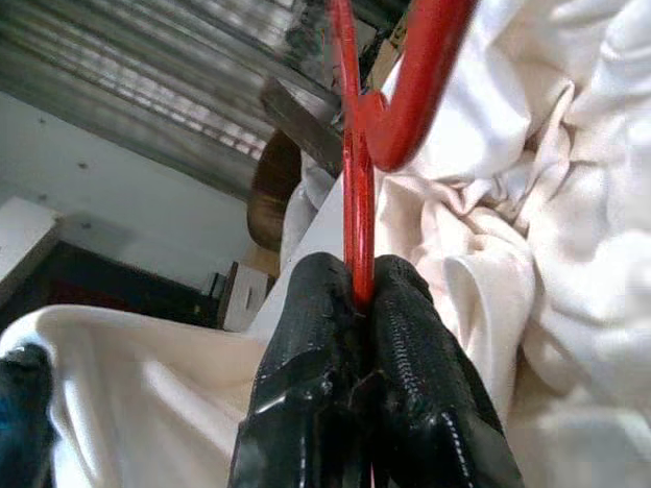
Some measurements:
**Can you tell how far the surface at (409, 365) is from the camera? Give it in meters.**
Around 0.062 meters.

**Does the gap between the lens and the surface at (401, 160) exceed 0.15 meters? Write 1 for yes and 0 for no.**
0

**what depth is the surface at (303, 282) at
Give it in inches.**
Around 3.1 inches.

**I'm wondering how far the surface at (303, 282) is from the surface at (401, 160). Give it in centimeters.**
Around 2.9 centimeters.

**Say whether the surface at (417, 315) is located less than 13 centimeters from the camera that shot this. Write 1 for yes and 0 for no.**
1

